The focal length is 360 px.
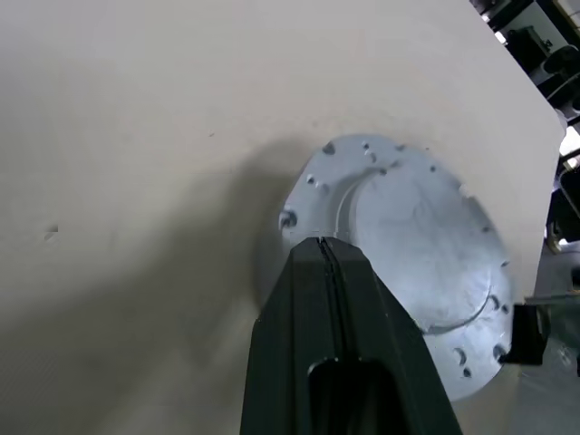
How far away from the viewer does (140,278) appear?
11.2cm

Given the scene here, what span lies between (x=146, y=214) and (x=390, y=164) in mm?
93

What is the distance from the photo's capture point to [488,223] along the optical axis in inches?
6.11

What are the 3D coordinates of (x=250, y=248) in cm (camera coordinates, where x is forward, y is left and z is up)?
(13.6, 1.5, -1.1)

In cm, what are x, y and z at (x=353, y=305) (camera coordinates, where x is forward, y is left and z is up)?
(6.4, -1.1, -1.6)

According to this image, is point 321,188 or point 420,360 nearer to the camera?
point 420,360

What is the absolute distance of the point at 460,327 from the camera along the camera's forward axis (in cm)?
12.4

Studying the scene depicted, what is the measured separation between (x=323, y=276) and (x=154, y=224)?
0.07 metres

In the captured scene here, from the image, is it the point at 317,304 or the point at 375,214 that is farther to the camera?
the point at 375,214

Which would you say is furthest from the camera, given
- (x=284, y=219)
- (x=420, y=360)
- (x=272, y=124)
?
(x=272, y=124)

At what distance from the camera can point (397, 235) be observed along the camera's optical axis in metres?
0.13

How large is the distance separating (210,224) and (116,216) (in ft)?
0.10

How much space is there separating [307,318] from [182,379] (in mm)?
59

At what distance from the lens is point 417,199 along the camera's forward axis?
0.14m

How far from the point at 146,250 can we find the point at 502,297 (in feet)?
0.44

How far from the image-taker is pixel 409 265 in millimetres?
124

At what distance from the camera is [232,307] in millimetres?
122

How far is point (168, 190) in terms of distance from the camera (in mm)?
128

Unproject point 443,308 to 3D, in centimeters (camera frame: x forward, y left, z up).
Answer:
(12.3, -5.3, -3.1)

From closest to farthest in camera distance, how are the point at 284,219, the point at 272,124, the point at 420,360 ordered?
the point at 420,360
the point at 284,219
the point at 272,124

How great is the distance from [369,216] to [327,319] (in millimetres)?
68

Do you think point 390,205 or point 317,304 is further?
point 390,205

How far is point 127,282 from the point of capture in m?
0.11
